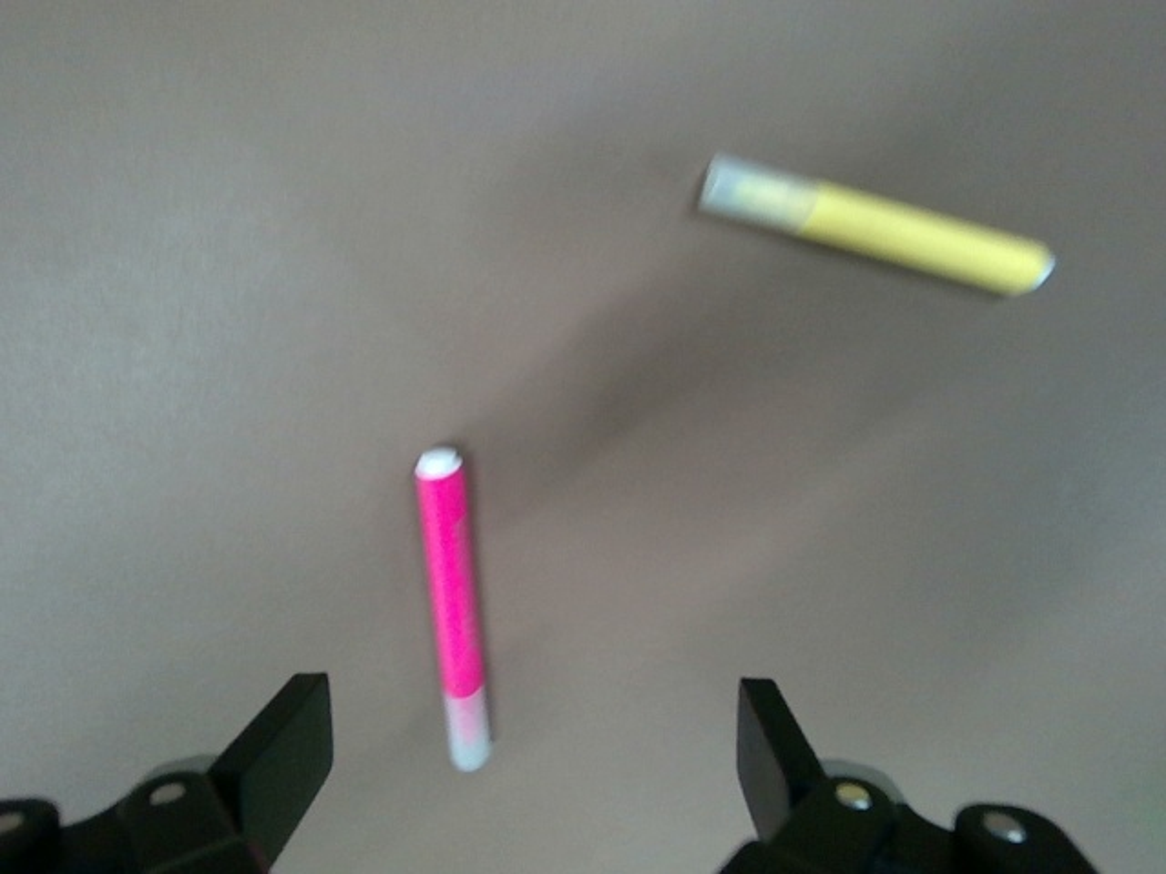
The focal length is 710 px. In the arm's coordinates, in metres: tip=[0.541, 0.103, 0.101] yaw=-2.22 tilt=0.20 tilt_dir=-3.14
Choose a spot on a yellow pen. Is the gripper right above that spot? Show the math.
Yellow pen: pixel (820, 210)
Spot straight below the gripper: (520, 523)
Gap right in the image: about 0.104 m
Gap up in the image: about 0.111 m
Image right, in the arm's axes = (cos(yaw), sin(yaw)) = (cos(-2.22), sin(-2.22)) = (-0.605, -0.797)
Image up, in the arm's axes = (-sin(yaw), cos(yaw)) = (0.797, -0.605)
Move = gap right * image right + gap up * image up = 0.104 * (-0.605, -0.797) + 0.111 * (0.797, -0.605) = (0.026, -0.150) m
Target = tip + move = (0.541, 0.103) + (0.026, -0.150) = (0.567, -0.047) m
Distance to move = sqrt(0.026^2 + (-0.150)^2) = 0.152 m
Lined up (within 0.02 m)? 0.152 >= 0.02, so no
